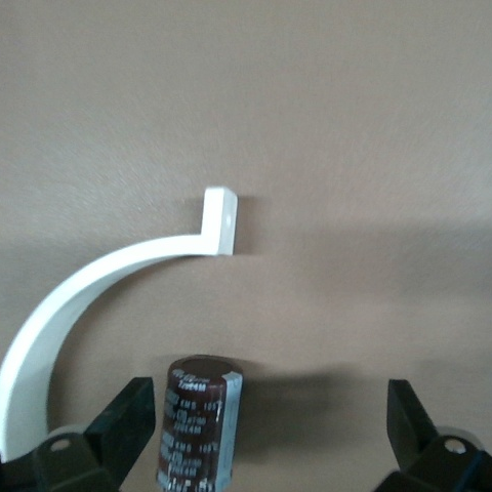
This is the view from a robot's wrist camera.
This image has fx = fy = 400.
How long is a straight line from the fingertips to the capacitor at (204, 383)? No need to be exact. Answer in a sentence. -> The separation between the fingertips and the capacitor at (204, 383) measures 0.03 meters.
The white curved bracket at (17, 427): lateral and vertical shift needed to align the TCP? No need to be exact. Answer in a sentence. -> The horizontal and vertical correction to target the white curved bracket at (17, 427) is 0.10 meters to the left and 0.01 meters down.
